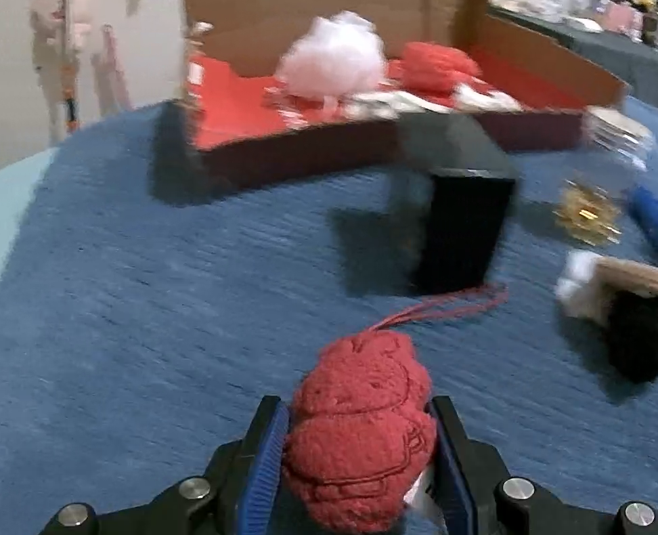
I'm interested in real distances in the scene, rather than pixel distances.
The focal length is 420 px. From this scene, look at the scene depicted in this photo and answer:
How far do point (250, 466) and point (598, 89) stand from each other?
41.0 cm

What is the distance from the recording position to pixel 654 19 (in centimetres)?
97.5

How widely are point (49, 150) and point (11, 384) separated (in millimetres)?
339

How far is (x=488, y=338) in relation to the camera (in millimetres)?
174

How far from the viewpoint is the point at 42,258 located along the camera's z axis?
0.754ft

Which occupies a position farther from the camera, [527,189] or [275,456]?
[527,189]

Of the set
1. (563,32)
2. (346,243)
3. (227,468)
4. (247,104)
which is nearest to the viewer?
(227,468)

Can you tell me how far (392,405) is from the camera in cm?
10.5

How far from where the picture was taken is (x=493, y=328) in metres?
0.178

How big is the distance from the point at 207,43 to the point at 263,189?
266 mm

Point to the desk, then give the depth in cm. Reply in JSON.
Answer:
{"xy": [119, 309], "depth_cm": 19.2}

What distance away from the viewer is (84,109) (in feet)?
3.677

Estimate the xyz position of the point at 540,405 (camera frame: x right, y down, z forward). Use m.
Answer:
(0.085, 0.055, 0.147)

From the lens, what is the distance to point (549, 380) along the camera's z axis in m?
0.155

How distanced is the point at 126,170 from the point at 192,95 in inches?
3.94

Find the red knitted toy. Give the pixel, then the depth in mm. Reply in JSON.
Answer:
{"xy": [361, 435], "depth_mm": 97}

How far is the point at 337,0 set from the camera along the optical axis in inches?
16.27

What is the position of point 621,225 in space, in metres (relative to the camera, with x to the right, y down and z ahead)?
(0.201, -0.034, 0.237)

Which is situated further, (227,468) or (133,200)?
(133,200)
